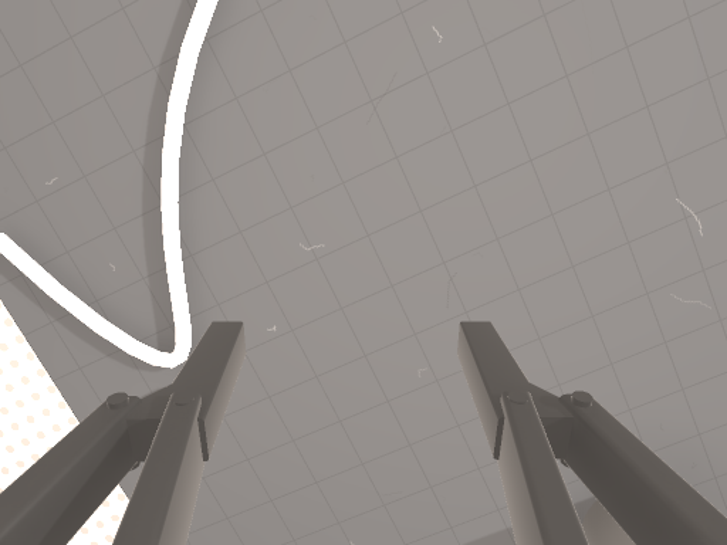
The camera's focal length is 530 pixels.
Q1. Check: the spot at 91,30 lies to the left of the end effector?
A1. yes

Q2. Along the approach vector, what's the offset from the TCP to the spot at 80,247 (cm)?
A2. 7.4 centimetres

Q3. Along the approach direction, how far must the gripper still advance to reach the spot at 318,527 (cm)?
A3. 4.6 centimetres

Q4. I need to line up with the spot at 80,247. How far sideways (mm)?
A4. 118 millimetres to the left

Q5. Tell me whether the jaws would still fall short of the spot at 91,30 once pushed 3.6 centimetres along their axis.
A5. yes

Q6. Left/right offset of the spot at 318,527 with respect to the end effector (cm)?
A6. 1.7 centimetres to the left

